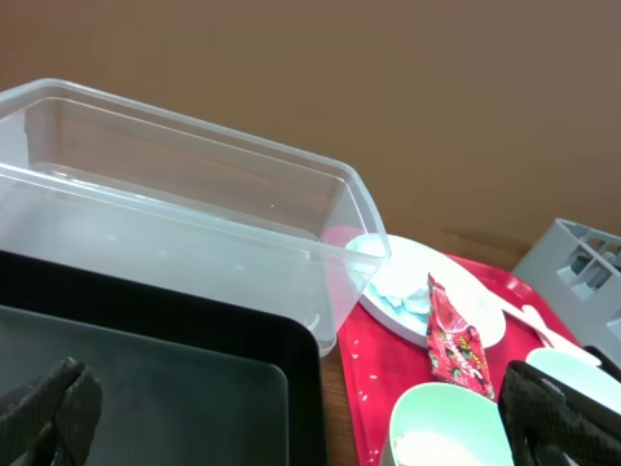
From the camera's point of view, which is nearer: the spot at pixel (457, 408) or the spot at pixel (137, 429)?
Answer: the spot at pixel (137, 429)
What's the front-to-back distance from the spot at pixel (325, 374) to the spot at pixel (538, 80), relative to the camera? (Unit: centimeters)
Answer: 24.7 centimeters
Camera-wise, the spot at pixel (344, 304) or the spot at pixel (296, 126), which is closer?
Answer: the spot at pixel (344, 304)
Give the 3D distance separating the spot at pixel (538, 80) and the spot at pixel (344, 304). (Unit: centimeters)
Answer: 45.7 centimeters
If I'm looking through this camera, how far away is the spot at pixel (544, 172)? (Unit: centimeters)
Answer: 64.2 centimeters
